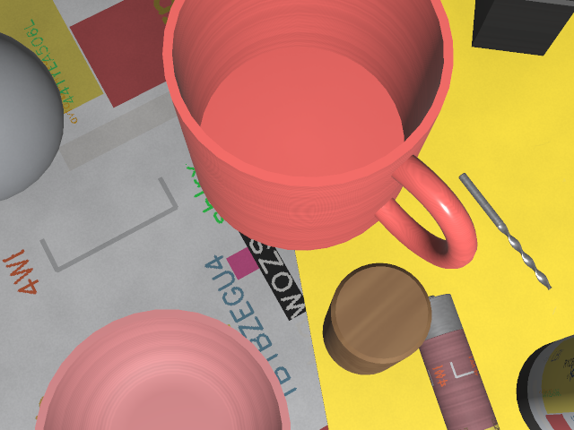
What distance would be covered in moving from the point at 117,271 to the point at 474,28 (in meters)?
0.182

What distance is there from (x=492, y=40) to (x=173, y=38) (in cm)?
15.1

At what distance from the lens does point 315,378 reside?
1.034 feet

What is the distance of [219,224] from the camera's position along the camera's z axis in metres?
0.331

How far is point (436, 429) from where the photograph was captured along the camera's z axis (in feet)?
1.013

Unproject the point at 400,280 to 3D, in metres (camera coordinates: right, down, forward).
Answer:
(0.037, 0.022, 0.266)

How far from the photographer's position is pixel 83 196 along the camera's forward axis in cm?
33.3

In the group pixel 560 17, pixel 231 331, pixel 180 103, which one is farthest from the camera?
pixel 560 17

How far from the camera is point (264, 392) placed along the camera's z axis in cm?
29.6

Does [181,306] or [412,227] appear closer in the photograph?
[412,227]

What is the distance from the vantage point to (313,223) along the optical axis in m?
0.284

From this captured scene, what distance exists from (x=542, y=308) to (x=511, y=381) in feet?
0.104

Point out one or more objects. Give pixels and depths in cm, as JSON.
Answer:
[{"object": "mug", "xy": [317, 117], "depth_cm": 33.7}, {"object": "cylinder", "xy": [376, 319], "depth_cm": 26.2}]

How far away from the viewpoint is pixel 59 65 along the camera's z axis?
34.8 cm

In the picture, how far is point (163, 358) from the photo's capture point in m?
0.310

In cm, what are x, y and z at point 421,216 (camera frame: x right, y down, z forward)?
(5.5, 0.1, 33.0)

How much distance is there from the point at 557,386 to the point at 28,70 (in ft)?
0.698

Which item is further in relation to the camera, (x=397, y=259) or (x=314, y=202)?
(x=397, y=259)
